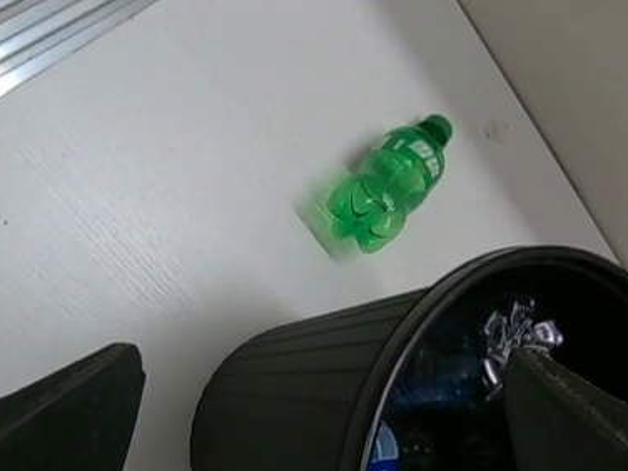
the green bottle seen at (373, 204) side relative to gripper (left/right):
Right.
fingertip plane to the bin seen at (291, 406):
79 mm.
side offset from the fingertips to the bin seen at (291, 406):
Left: 21 mm.
forward fingertip travel left to the green bottle seen at (373, 204):
290 mm.
